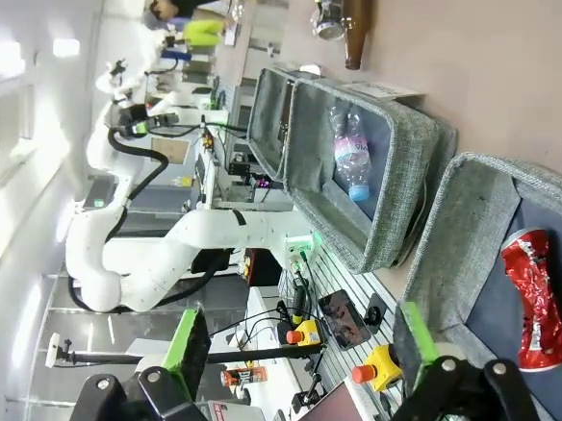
What's the depth of the spot at pixel (307, 371) in this frame?
[a] 97.4 cm
[b] 37.9 cm
[c] 60.7 cm
[d] 23.6 cm
[a]
Checking: how far is the spot at pixel (320, 277) from my camera right now?
[a] 99.3 cm
[b] 160.7 cm
[a]
So how far away from us is the spot at pixel (485, 147) in this picture?
[a] 34.1 cm
[b] 22.6 cm
[a]
Give me the depth of the spot at pixel (92, 46).
[a] 412.4 cm
[b] 255.1 cm
[c] 157.8 cm
[a]
